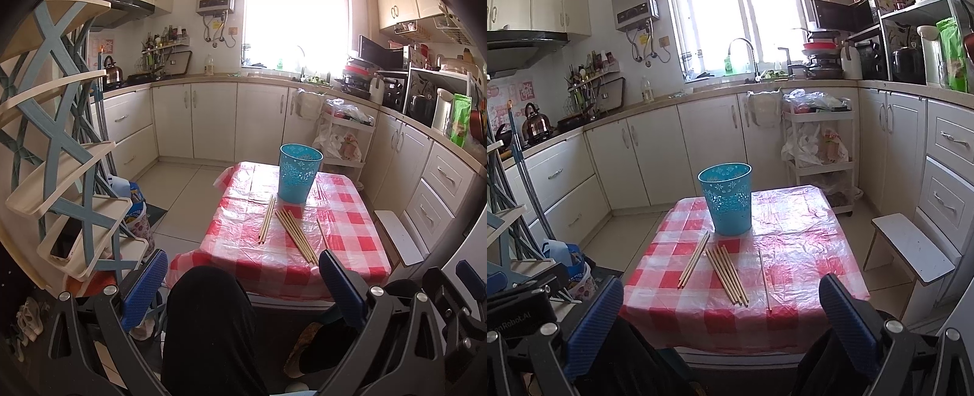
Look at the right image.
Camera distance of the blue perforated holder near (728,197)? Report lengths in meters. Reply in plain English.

The z-distance from the camera to the blue perforated holder near (728,197) is 0.567 m.

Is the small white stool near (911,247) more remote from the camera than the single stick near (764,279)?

Yes.

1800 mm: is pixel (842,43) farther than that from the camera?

No.

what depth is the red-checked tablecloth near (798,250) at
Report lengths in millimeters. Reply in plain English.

The estimated depth of the red-checked tablecloth near (798,250) from the camera is 524 mm.

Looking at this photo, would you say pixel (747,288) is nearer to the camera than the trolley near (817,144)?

Yes.

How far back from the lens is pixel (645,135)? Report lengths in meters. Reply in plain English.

Pixel (645,135) lies at roughly 1.489 m from the camera.

